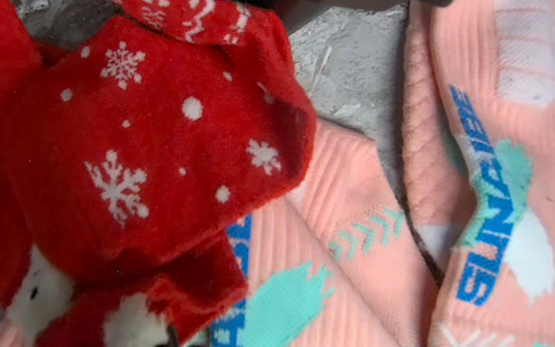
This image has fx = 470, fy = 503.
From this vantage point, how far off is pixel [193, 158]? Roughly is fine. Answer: Roughly 15 centimeters from the viewpoint.
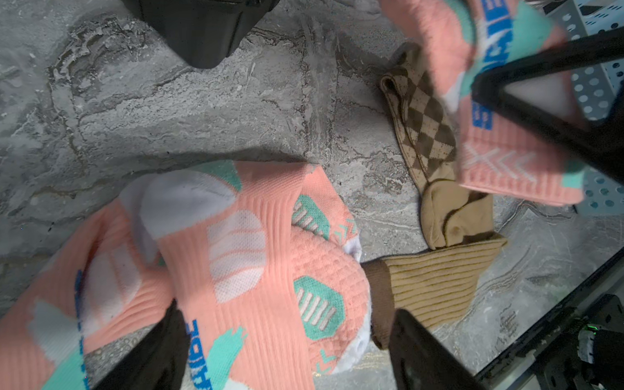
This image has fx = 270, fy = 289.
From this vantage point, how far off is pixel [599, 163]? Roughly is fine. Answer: Roughly 15 centimeters from the viewpoint.
